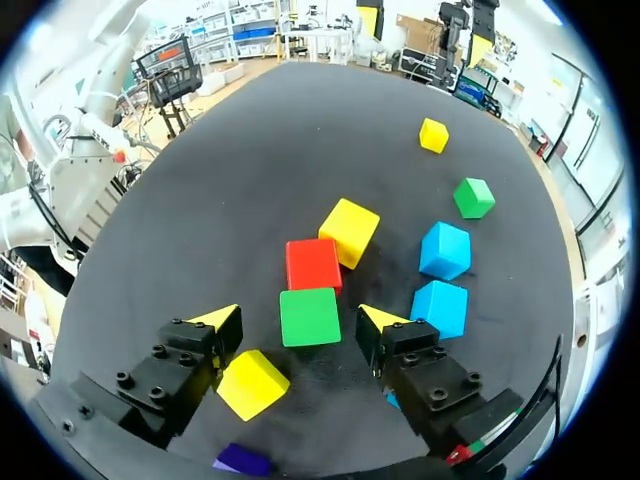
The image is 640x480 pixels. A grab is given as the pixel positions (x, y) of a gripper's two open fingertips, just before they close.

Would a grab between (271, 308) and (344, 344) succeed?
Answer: Yes

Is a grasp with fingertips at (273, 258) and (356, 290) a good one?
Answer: Yes

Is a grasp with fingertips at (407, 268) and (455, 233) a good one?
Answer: Yes

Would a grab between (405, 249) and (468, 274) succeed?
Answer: Yes

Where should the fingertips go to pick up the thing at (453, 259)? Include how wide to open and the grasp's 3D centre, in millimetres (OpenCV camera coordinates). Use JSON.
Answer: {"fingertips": [[401, 233], [473, 271]], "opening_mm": 75, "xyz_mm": [108, 16, 144]}

